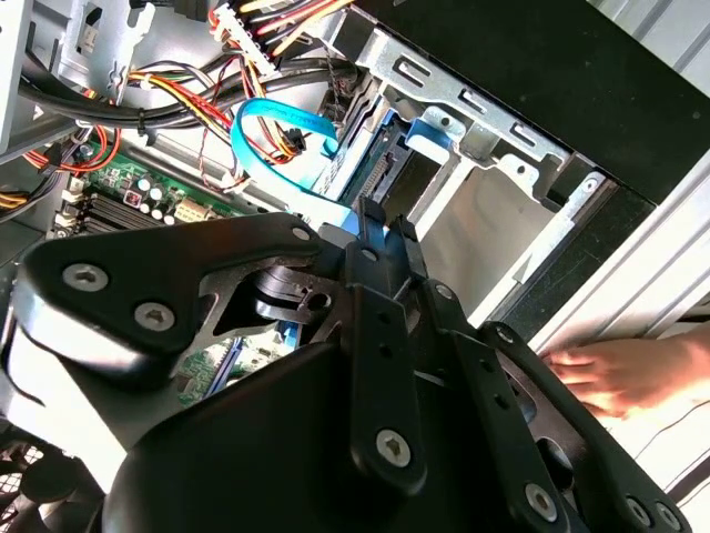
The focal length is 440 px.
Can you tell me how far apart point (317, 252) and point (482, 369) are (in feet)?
0.155

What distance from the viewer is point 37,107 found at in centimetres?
24.6

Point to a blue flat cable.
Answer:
(241, 136)

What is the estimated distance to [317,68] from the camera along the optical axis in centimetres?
22.8

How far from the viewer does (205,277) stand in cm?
8.2

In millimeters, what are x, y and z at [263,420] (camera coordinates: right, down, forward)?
(-14, 24, 68)

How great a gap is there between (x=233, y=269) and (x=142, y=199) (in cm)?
25.9

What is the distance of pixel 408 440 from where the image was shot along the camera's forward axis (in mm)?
67

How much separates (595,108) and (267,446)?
0.143 m

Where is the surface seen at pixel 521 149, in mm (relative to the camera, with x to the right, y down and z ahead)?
(60, -41, 155)

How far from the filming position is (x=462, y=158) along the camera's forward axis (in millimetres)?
169

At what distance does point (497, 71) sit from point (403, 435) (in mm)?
116

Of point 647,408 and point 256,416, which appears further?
point 647,408

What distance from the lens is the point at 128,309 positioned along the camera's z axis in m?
0.067

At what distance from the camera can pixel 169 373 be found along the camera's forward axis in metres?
0.068

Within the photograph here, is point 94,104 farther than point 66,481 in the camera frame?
No

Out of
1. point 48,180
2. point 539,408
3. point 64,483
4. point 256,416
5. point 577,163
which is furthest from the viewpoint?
point 64,483

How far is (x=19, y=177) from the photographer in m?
0.311
